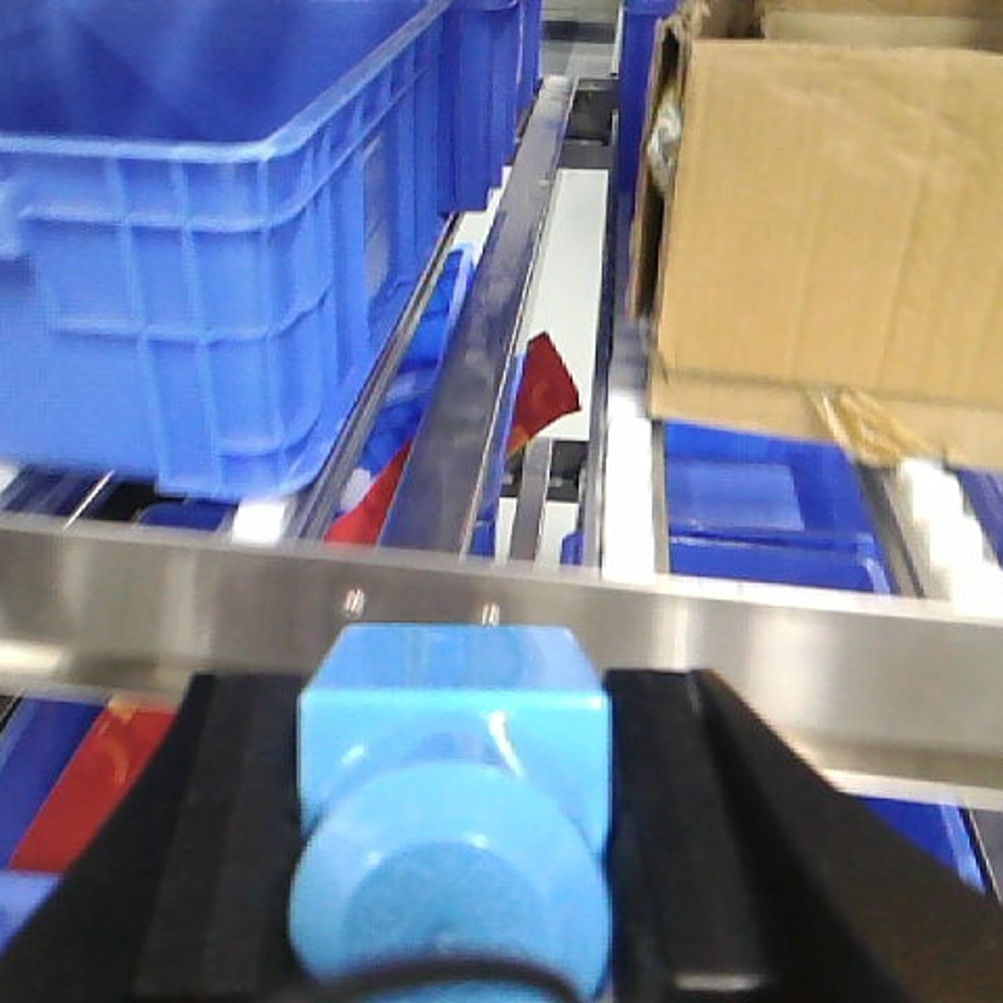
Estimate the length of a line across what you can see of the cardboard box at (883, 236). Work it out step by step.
Real span ≈ 19.3 cm
Edge pixels: (868, 461), (896, 48)
Span in the image = √((896 - 868)² + (461 - 48)²) = 414 px
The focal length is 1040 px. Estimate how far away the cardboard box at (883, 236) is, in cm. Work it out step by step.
Distance from the camera = focal length · real span / span in the image = 1040 · 19.3 / 414 = 48.5 cm
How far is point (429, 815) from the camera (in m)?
0.09
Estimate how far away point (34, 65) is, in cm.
76.6
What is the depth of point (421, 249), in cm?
74.5
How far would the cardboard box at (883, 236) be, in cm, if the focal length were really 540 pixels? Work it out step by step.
Distance from the camera = focal length · real span / span in the image = 540 · 19.3 / 414 = 25.2 cm
